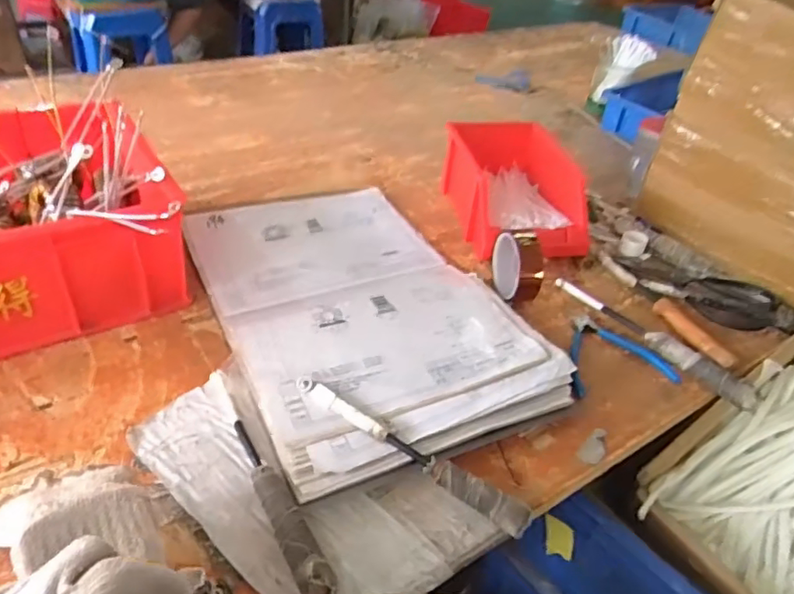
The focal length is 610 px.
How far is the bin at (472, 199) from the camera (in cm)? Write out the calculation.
Edges: (442, 190), (586, 190)
Real size parallel to the image plane ≈ 21.3 cm
Size in the image = 586 − 442 = 144 px
Distance from the camera = focal length × real size ÷ size in the image = 610 × 21.3 ÷ 144 = 90.2 cm
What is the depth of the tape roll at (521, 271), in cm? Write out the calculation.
Edges: (517, 230), (518, 302)
Real size parallel to the image plane ≈ 9.2 cm
Size in the image = √((518 − 517)² + (302 − 230)²) = 72 px
Distance from the camera = focal length × real size ÷ size in the image = 610 × 9.2 ÷ 72 = 77.9 cm
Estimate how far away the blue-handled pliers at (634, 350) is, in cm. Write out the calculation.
Edges: (572, 376), (681, 376)
Real size parallel to the image plane ≈ 13.0 cm
Size in the image = 681 − 572 = 109 px
Distance from the camera = focal length × real size ÷ size in the image = 610 × 13.0 ÷ 109 = 72.8 cm
